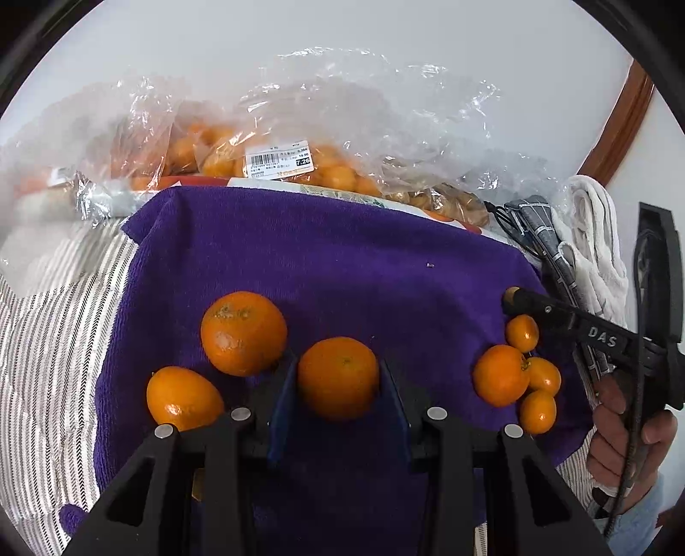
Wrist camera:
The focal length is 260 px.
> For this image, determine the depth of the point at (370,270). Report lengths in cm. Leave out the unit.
19.0
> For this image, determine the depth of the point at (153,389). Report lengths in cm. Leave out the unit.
8.1
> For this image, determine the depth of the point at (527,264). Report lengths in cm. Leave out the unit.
22.9
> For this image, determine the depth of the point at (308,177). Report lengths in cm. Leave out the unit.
20.5
